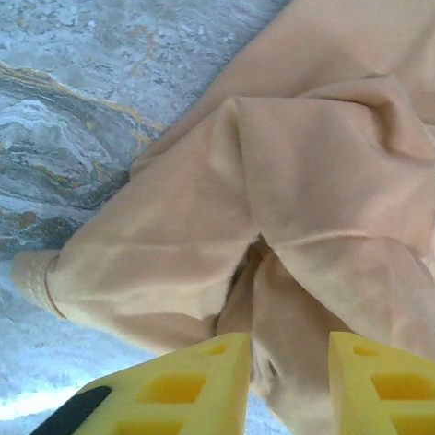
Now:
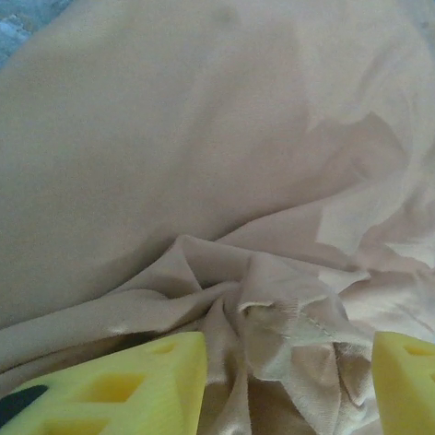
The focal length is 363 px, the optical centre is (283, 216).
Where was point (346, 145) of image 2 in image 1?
out of view
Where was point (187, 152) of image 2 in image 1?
[405, 58]
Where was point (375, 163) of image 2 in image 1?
out of view
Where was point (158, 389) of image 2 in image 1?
on the gripper
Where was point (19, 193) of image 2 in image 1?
[319, 41]
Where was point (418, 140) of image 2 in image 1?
out of view
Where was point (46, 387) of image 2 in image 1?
on the gripper
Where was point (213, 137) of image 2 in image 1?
[420, 56]
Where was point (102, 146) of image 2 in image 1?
[365, 31]
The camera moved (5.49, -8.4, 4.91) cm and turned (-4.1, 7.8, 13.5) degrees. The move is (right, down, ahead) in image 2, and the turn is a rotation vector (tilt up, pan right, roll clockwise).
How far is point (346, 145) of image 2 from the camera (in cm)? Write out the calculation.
In image 1: out of view, so can't triangulate
Depth ≈ 21.2 cm
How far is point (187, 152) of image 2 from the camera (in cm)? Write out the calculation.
In image 1: (405, 58)
Lens distortion: small
Without the rotation = (405, 58) rotated by (4.1, -7.8, -13.5) degrees = (313, 13)
Disparity in y = 13 − 152 = -139 px
Pixels from centre = 13 − 216 = -203 px
Depth = (focal length × move down − pixels from centre × move ahead) ÷ disparity = (363 × (-8.4) − (-203) × 4.91) ÷ (-139) = (-3049.2 − (-996.73)) ÷ (-139) = -2052.47 ÷ (-139) = 14.8 cm
